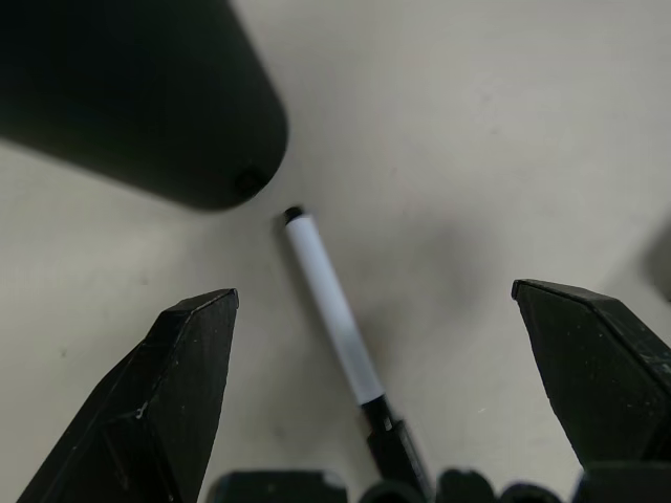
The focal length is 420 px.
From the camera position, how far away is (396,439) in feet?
0.38

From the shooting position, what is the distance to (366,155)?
145 mm

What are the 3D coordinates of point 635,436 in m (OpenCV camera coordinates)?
(0.047, 0.029, 0.064)

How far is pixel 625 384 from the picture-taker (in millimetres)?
66

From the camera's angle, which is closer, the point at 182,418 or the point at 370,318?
the point at 182,418

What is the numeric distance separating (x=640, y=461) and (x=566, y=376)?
0.02m

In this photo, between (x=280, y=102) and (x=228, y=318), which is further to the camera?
(x=280, y=102)

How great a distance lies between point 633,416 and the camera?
0.06m

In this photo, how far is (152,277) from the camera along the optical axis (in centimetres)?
14.9

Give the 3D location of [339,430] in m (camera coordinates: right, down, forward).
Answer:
(0.001, 0.054, 0.126)

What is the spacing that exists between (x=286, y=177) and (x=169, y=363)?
96mm

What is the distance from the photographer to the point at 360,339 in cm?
12.7

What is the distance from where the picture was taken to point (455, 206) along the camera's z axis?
13.5cm

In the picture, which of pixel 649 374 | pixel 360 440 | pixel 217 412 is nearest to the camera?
pixel 649 374

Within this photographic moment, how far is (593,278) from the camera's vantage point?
12.7 cm

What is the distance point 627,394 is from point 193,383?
0.07m

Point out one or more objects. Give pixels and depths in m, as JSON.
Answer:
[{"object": "black-capped marker", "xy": [332, 312], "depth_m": 0.128}]

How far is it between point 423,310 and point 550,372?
44 millimetres
